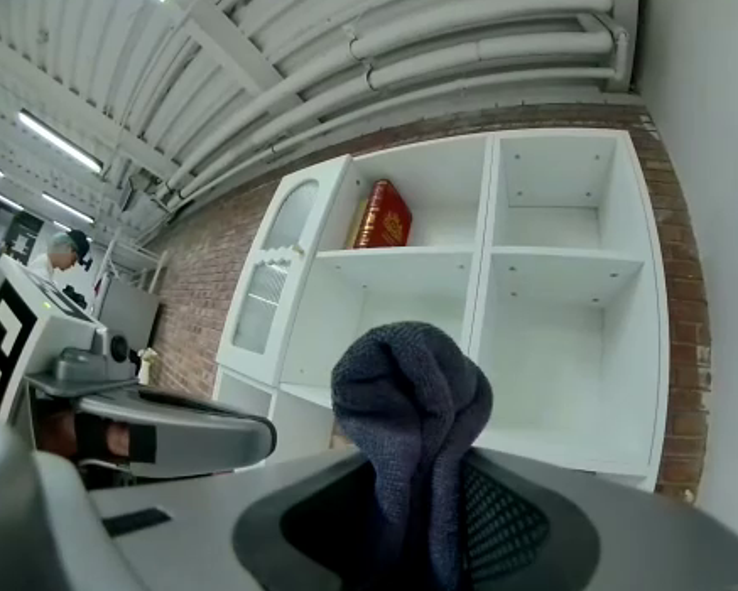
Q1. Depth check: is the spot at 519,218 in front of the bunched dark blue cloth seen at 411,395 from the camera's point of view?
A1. No.

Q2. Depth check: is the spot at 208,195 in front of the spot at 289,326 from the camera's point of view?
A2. No.

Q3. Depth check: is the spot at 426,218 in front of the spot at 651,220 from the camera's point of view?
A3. No.

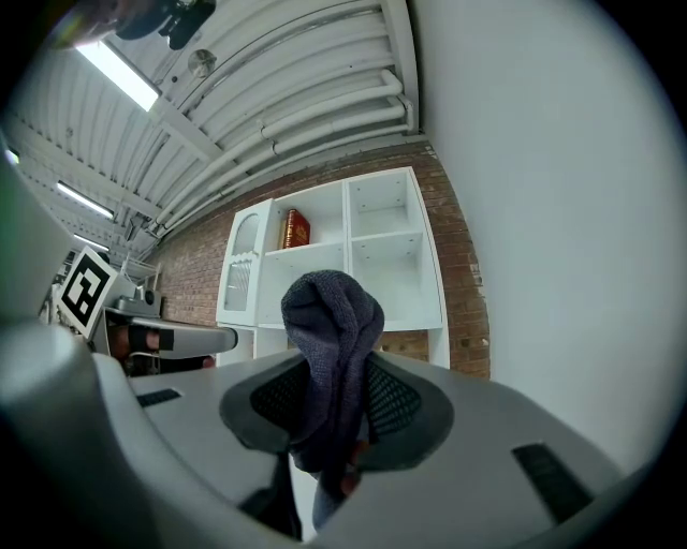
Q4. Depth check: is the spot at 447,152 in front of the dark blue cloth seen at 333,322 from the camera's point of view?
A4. No.

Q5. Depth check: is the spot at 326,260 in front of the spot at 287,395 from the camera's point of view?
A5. No.

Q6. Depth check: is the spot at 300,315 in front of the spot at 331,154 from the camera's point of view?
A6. Yes.

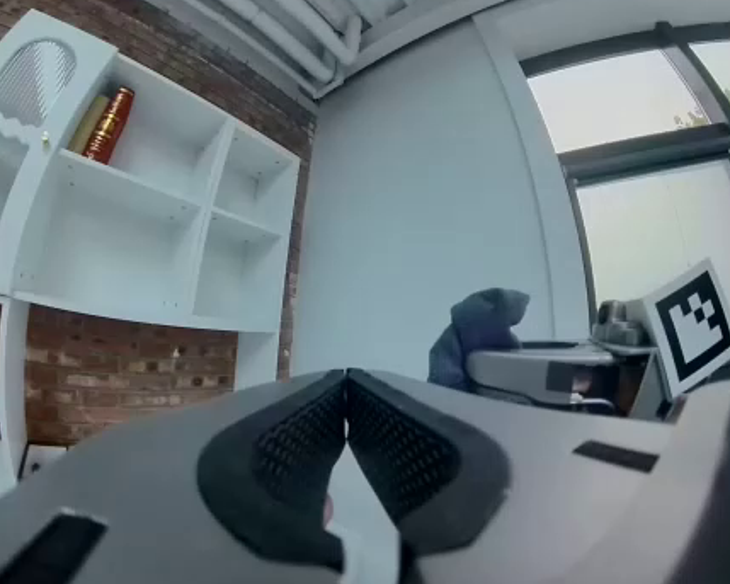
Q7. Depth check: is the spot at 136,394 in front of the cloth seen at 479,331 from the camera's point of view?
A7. No.

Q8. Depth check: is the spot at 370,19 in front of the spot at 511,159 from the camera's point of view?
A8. No.

